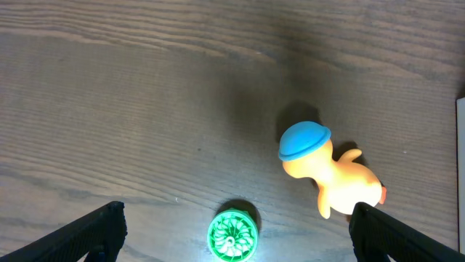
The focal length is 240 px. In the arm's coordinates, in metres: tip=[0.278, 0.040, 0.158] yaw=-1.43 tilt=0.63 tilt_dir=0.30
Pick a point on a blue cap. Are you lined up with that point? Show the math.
Blue cap: at (307, 135)
Spot straight below the gripper: (250, 187)
Offset right in the picture: about 0.054 m
Offset up in the picture: about 0.051 m
Picture right, in the arm's axes = (cos(yaw), sin(yaw)) = (cos(-1.43), sin(-1.43)) = (0.140, -0.990)
Picture up, in the arm's axes = (-sin(yaw), cos(yaw)) = (0.990, 0.140)
Move = offset right * picture right + offset up * picture up = 0.054 * (0.140, -0.990) + 0.051 * (0.990, 0.140) = (0.058, -0.046) m
Target = tip + move = (0.278, 0.040) + (0.058, -0.046) = (0.336, -0.006) m
Length of the move = sqrt(0.058^2 + (-0.046)^2) = 0.074 m
Lined up (within 0.02 m)? 0.074 >= 0.02, so no
